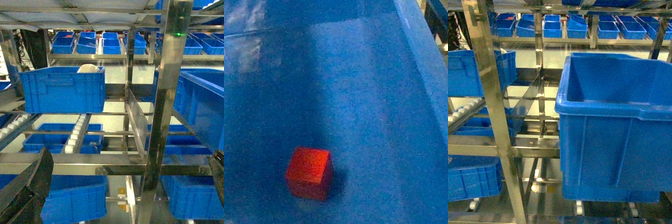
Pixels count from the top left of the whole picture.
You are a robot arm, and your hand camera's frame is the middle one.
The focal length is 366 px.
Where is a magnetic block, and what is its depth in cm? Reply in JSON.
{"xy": [309, 172], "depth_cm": 32.5}
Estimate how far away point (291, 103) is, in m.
0.46
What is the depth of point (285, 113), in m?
0.45
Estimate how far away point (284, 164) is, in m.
0.39
